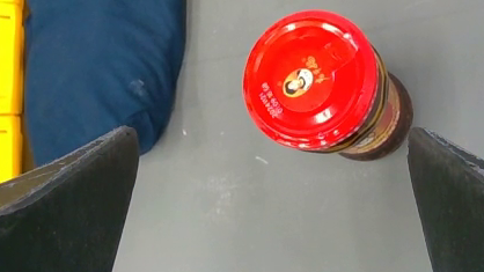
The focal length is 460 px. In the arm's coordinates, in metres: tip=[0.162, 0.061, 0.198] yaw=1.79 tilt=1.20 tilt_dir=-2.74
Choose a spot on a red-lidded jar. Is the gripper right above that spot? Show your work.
Red-lidded jar: pixel (321, 92)
Spot straight below the gripper: (336, 158)
Offset right in the picture ≈ -0.001 m
Offset up in the picture ≈ 0.028 m
Picture right, in the arm's axes = (cos(yaw), sin(yaw)) = (cos(1.79), sin(1.79)) = (-0.217, 0.976)
Picture up, in the arm's axes = (-sin(yaw), cos(yaw)) = (-0.976, -0.217)
Move = offset right × picture right + offset up × picture up = -0.001 × (-0.217, 0.976) + 0.028 × (-0.976, -0.217) = (-0.027, -0.007) m
New position = tip + move = (0.162, 0.061) + (-0.027, -0.007) = (0.135, 0.054) m
Length of the move = √((-0.027)² + (-0.007)²) = 0.028 m
Lined up (within 0.02 m)? 0.028 ≥ 0.02, so no
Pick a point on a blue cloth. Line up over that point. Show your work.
Blue cloth: pixel (104, 26)
Spot straight below the gripper: (336, 158)
Offset right in the picture ≈ -0.228 m
Offset up in the picture ≈ 0.131 m
Picture right, in the arm's axes = (cos(yaw), sin(yaw)) = (cos(1.79), sin(1.79)) = (-0.217, 0.976)
Picture up, in the arm's axes = (-sin(yaw), cos(yaw)) = (-0.976, -0.217)
Move = offset right × picture right + offset up × picture up = -0.228 × (-0.217, 0.976) + 0.131 × (-0.976, -0.217) = (-0.078, -0.251) m
New position = tip + move = (0.162, 0.061) + (-0.078, -0.251) = (0.084, -0.190) m
Length of the move = √((-0.078)² + (-0.251)²) = 0.263 m
Lined up before the move (within 0.02 m)? 0.263 ≥ 0.02, so no
